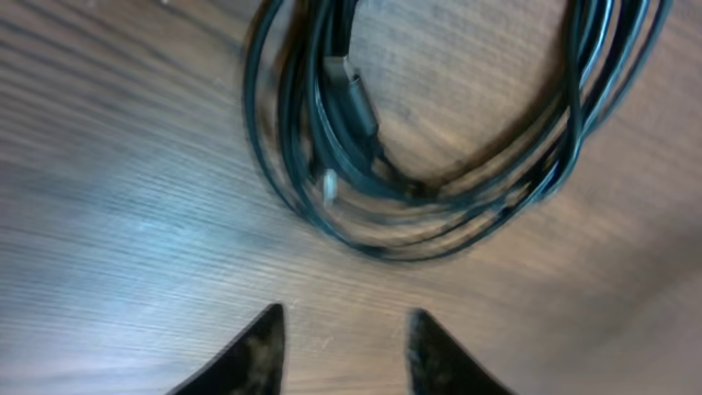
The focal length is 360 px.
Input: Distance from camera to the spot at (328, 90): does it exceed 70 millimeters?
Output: Yes
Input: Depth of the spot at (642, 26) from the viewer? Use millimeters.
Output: The spot at (642, 26) has a depth from the camera of 155 millimeters.
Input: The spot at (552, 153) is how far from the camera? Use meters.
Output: From the lens, the spot at (552, 153) is about 0.175 meters away.
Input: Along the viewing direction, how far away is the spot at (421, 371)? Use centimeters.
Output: The distance between the lens and the spot at (421, 371) is 7.8 centimeters.
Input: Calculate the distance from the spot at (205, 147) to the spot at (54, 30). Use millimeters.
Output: The distance separating the spot at (205, 147) and the spot at (54, 30) is roughly 53 millimeters.
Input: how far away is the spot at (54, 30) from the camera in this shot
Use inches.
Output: The z-distance from the camera to the spot at (54, 30) is 4.1 inches.
